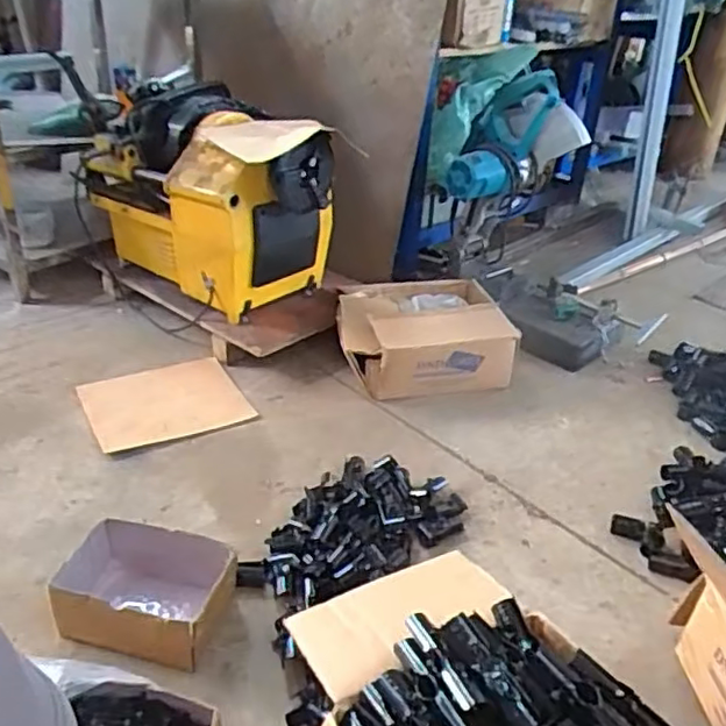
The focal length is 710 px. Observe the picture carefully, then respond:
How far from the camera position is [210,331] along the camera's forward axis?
1.618m

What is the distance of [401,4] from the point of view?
5.234 ft

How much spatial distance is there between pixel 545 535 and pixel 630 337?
742 mm

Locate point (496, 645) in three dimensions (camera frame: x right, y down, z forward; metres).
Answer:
(0.146, 0.310, 0.776)

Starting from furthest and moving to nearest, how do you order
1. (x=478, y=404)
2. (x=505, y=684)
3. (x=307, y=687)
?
(x=478, y=404) → (x=307, y=687) → (x=505, y=684)

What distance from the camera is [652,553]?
1.131 m

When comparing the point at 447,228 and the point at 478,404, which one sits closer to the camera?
the point at 478,404

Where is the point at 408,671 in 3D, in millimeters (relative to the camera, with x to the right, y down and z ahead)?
(49, 329, 753)

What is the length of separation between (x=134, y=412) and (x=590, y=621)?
0.918 metres

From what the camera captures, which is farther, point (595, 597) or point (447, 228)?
point (447, 228)

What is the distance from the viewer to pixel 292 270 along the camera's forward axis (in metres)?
1.671

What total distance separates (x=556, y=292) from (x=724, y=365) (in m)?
0.415

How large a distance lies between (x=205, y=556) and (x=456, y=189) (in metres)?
1.022

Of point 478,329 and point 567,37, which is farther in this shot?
point 567,37

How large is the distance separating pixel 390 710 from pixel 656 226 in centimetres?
215.0

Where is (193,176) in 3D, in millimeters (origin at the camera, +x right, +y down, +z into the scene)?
(-361, -398, 1507)

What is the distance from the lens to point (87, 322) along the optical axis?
1.735 meters

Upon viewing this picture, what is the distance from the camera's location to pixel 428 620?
78.4cm

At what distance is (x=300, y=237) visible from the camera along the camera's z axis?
161.0 centimetres

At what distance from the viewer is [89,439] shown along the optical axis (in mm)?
1322

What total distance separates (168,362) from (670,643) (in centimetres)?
112.2

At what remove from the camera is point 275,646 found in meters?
0.957

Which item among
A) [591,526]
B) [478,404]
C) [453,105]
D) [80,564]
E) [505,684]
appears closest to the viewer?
[505,684]
